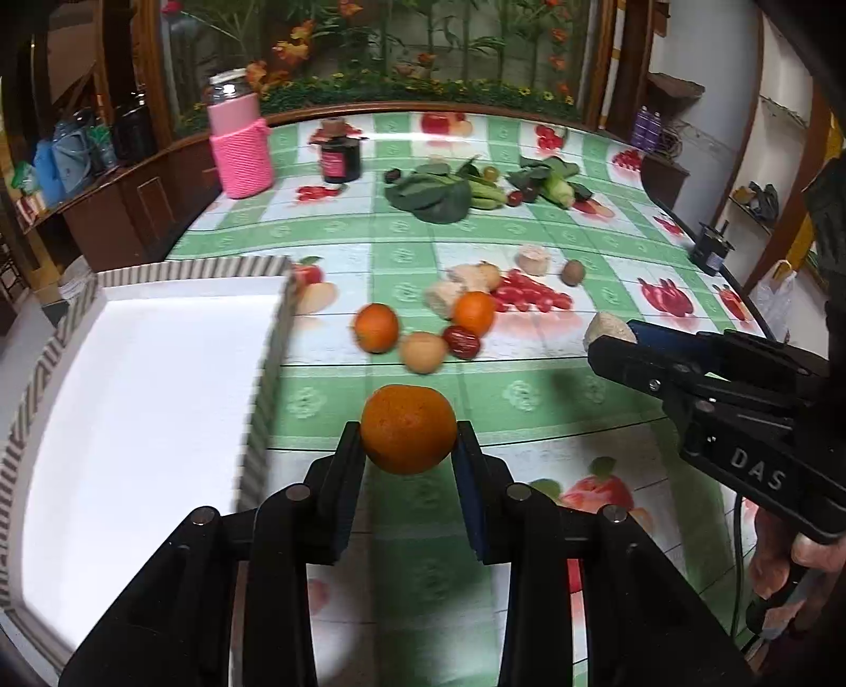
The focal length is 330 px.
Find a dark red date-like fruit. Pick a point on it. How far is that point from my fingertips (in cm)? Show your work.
Where the fingertips would meet: pixel (406, 431), depth ≈ 13.1 cm
Dark red date-like fruit: pixel (462, 341), depth ≈ 20.4 cm
Ahead = object depth − fingertip depth = 20.4 − 13.1 = 7.3 cm
Right of the fingertips ≈ 3.5 cm
Down from the fingertips ≈ -3.8 cm
Straight-line distance = √(ahead² + right² + down²) = √(7.3² + 3.5² + (-3.8)²) = 8.9 cm
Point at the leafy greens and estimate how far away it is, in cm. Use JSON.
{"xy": [430, 196], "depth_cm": 33.1}
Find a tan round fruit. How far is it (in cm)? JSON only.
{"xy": [423, 351], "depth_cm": 19.2}
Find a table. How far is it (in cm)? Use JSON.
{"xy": [530, 402], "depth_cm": 19.4}
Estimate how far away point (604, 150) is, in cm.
46.4
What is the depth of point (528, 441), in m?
0.176
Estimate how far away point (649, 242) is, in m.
0.352
